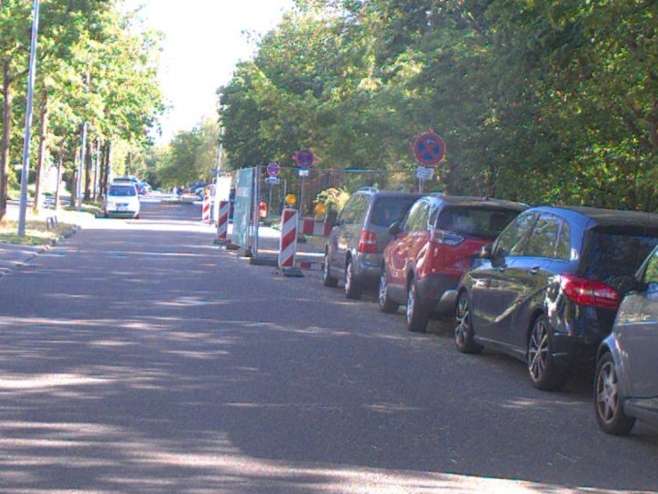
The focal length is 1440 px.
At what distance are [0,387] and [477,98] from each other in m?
19.0

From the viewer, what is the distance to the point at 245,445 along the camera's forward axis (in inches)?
348

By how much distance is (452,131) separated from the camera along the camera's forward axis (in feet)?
88.5

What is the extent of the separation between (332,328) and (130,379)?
5311 mm

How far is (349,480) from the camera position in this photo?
7844 mm

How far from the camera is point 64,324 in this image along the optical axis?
1566 centimetres

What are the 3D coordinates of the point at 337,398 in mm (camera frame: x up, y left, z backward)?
(-1075, -54, -10812)

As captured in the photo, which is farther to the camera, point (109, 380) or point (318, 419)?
point (109, 380)

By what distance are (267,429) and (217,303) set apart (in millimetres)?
10060

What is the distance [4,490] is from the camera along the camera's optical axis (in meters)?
7.23

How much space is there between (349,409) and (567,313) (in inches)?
103

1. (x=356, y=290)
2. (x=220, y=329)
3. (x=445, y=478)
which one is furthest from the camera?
(x=356, y=290)

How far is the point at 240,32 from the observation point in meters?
44.7

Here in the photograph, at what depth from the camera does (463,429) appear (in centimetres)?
987

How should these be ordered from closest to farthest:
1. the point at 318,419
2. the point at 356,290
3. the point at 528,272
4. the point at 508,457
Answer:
the point at 508,457, the point at 318,419, the point at 528,272, the point at 356,290

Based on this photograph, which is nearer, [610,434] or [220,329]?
[610,434]

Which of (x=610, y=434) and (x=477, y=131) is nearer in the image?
(x=610, y=434)

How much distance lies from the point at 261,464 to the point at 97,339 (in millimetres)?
6448

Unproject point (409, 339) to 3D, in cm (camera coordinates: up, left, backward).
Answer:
(-97, -87, -1594)

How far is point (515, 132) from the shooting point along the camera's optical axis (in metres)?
27.2

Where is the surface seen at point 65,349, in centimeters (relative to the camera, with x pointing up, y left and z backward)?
(-91, 244, -1330)

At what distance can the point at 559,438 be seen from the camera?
9.74 metres

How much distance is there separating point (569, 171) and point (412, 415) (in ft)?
54.9
